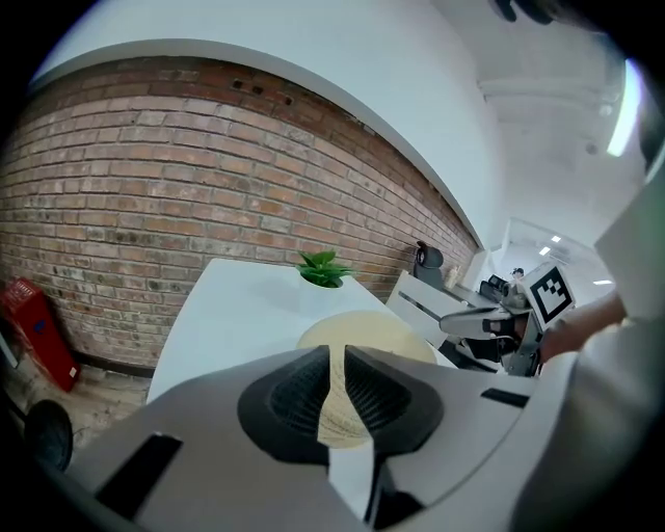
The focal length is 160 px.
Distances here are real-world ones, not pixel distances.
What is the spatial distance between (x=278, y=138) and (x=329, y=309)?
60.6cm

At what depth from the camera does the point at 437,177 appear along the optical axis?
74.7 centimetres

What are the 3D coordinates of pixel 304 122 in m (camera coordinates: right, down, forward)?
(-0.117, -0.551, 0.466)

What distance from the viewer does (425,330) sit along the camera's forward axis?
68.2cm

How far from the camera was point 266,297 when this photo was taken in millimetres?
399

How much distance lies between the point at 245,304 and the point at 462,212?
1585 millimetres

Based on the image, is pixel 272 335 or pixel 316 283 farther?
pixel 316 283

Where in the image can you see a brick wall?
(155, 176)

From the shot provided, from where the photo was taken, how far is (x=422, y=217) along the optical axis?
39.61 inches

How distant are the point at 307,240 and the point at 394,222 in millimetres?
542

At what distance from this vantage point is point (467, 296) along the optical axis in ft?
4.222

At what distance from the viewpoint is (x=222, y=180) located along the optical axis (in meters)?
0.425

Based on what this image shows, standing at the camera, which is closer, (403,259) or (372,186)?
(372,186)

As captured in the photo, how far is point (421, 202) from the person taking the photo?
94.2cm

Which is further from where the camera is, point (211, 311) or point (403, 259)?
point (403, 259)

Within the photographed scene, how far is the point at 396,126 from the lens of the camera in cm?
50.3

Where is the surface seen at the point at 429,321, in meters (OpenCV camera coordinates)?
(0.457, 0.268, 0.677)

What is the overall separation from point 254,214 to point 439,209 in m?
1.279
